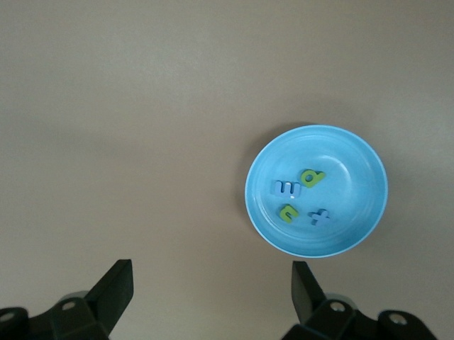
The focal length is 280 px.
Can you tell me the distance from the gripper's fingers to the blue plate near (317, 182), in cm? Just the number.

29.1

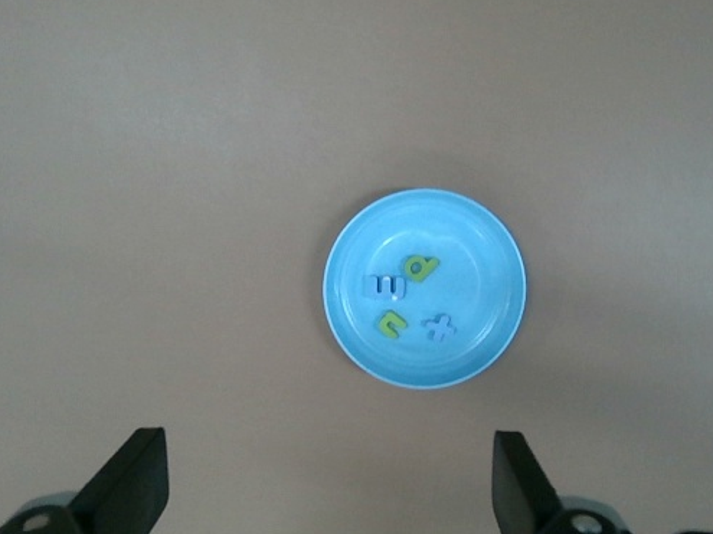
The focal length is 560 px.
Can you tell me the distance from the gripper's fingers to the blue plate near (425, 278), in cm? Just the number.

41.5

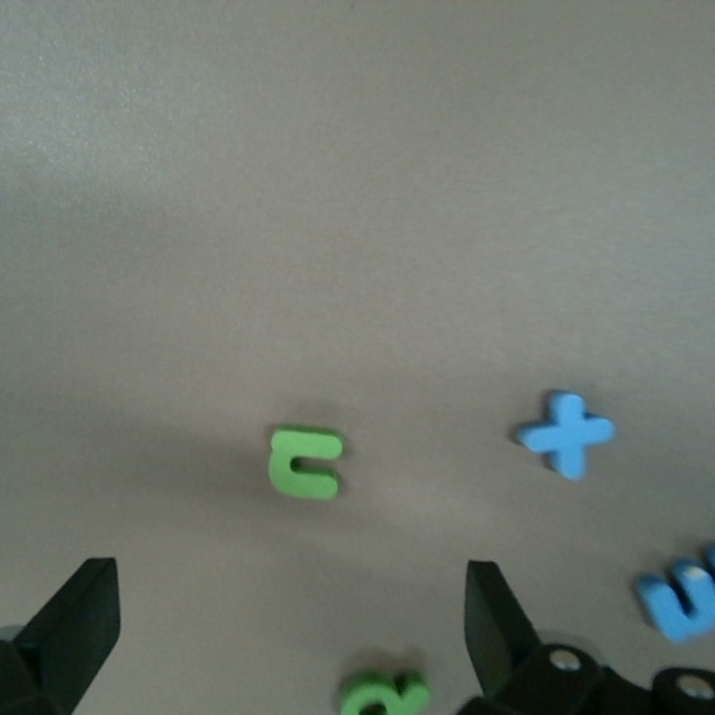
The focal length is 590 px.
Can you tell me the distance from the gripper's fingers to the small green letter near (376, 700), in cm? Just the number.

8.7

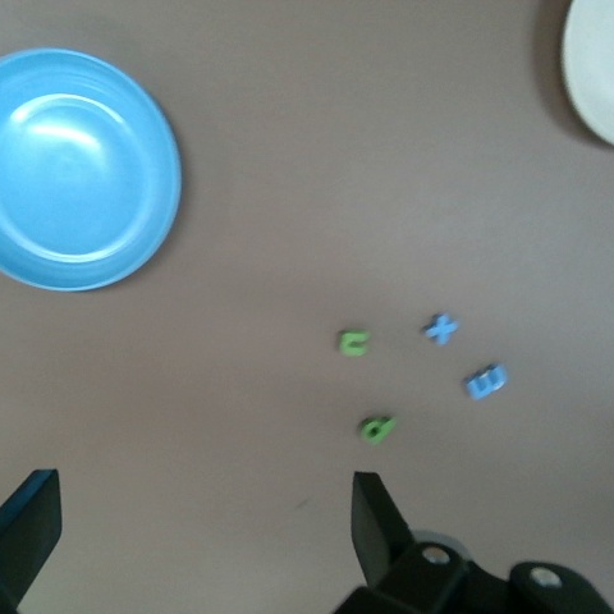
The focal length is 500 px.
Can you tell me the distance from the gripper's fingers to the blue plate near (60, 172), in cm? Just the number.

36.2

